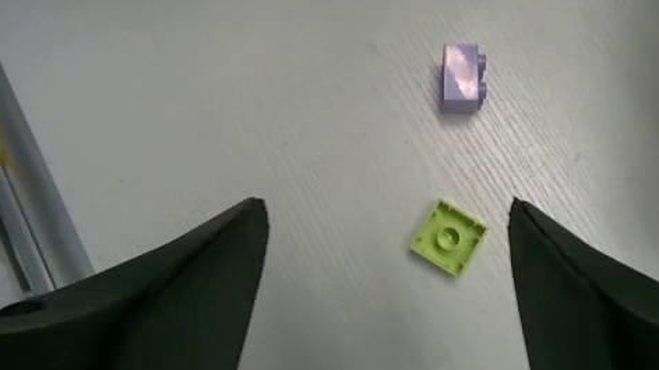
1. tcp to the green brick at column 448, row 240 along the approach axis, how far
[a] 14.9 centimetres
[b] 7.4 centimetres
[b] 7.4 centimetres
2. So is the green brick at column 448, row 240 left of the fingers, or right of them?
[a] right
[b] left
[a] right
